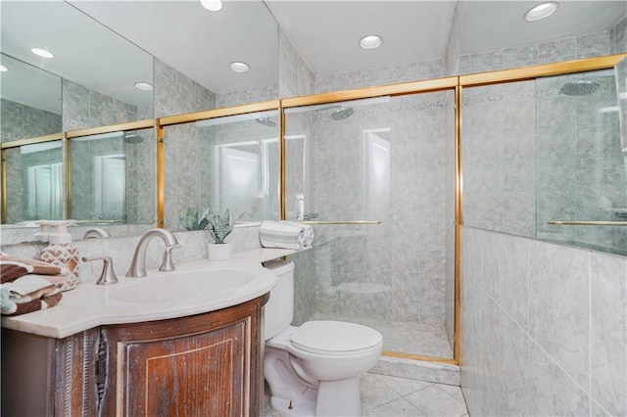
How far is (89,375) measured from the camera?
23.4 inches

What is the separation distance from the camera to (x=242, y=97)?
1.86 metres

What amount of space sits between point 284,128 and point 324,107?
1.11 ft

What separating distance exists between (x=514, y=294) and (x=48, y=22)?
1605 mm

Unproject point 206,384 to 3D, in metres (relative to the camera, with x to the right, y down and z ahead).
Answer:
(-0.26, 0.42, 0.72)

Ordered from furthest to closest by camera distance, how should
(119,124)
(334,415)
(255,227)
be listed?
1. (255,227)
2. (334,415)
3. (119,124)

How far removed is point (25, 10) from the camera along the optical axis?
0.82 m

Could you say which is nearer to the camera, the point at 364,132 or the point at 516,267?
the point at 516,267

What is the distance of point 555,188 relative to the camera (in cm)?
120

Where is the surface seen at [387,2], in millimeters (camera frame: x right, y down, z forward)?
(504, -1406, 2057)

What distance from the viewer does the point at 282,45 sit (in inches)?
91.7

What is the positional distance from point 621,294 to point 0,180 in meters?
1.28

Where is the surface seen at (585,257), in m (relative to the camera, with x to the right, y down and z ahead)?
(0.50, 0.09, 0.55)

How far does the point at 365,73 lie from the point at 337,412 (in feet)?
9.20

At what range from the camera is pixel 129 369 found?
63 cm

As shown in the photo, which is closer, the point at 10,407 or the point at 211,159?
the point at 10,407

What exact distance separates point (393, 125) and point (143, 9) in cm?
196

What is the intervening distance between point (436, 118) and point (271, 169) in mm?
1612

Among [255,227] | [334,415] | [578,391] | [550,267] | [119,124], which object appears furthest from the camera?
[255,227]

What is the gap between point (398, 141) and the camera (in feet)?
9.05

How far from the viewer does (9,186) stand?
0.77m

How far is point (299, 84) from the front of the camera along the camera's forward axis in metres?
2.65

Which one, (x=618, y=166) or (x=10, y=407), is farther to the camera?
(x=618, y=166)
